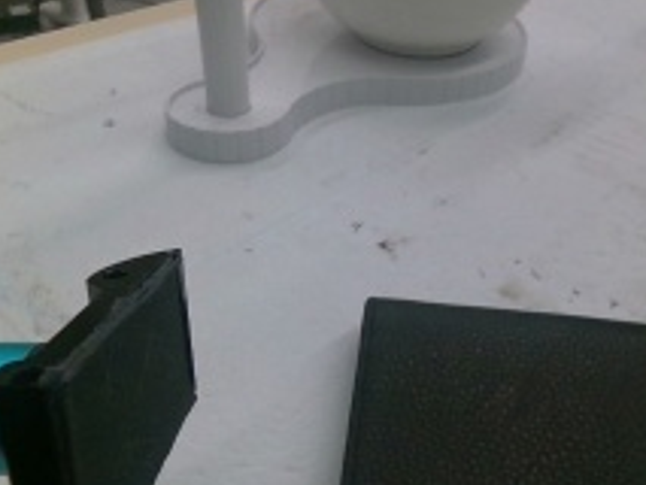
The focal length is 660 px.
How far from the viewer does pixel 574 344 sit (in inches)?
7.69

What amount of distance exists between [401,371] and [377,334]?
0.051ft

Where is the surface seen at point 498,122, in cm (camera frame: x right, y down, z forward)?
(9.3, -6.3, 34.3)

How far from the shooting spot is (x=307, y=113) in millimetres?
334

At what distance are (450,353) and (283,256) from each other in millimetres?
86

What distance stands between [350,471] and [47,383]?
0.352 feet

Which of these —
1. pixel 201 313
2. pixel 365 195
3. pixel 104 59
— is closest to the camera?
pixel 201 313

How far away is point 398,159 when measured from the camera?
0.311 m

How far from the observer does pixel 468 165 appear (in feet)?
1.012

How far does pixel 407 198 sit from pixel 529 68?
0.166 metres

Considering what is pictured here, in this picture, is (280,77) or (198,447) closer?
(198,447)

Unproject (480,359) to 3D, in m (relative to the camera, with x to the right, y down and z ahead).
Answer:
(0.047, 0.035, 0.190)

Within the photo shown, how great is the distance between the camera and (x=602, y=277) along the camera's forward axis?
247mm

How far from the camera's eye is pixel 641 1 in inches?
19.94

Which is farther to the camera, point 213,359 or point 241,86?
point 241,86

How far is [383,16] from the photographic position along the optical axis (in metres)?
0.338

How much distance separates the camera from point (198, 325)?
224 mm

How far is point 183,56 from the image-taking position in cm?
39.4

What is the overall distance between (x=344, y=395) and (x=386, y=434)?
0.033 meters

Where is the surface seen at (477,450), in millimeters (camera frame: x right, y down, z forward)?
(40, 54, 166)

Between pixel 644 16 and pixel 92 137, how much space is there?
0.398m

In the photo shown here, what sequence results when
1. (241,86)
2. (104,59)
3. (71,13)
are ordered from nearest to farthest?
(241,86) < (104,59) < (71,13)

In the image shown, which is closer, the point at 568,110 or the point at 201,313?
the point at 201,313
